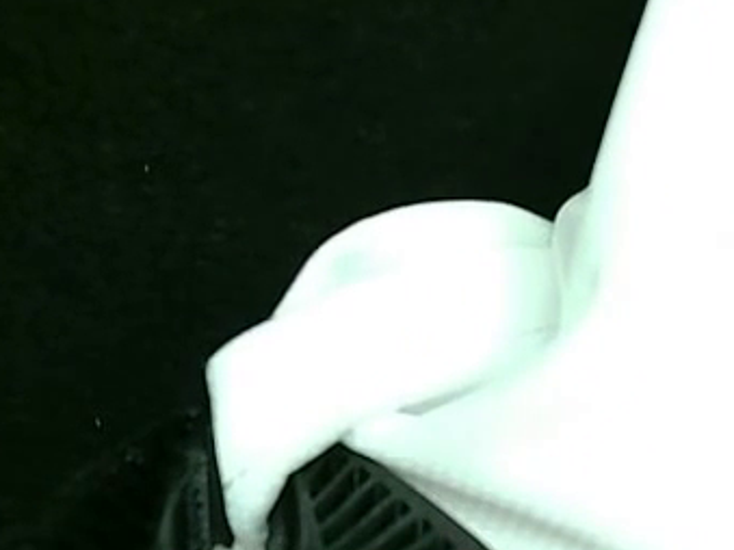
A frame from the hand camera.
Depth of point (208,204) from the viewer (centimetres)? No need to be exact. 17 cm
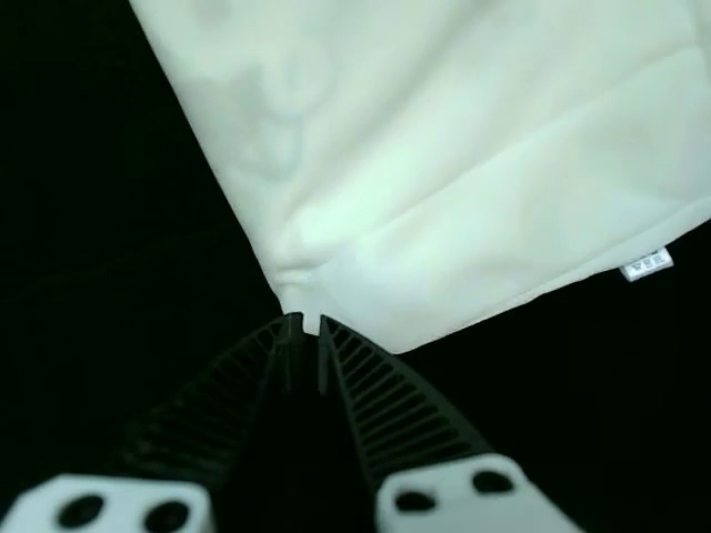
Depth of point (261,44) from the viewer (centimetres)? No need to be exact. 16 cm
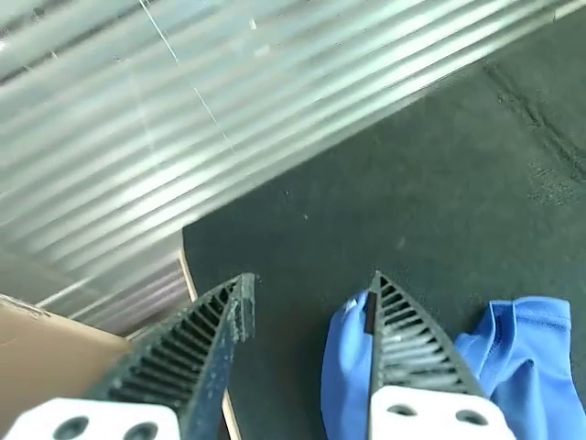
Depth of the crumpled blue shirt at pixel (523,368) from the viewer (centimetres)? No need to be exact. 24 cm
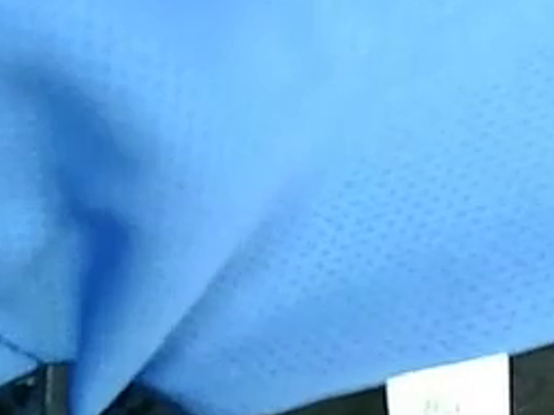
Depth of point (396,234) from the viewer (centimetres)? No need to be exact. 13 cm
